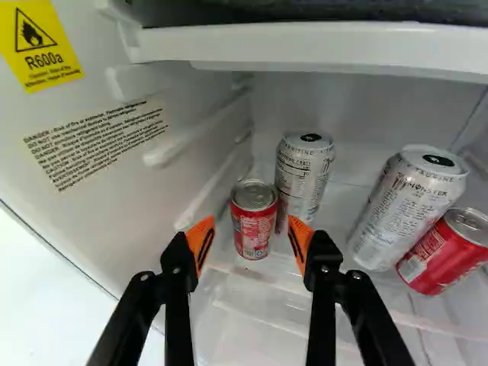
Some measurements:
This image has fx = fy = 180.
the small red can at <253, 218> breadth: 52 millimeters
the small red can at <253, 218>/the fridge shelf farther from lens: the small red can
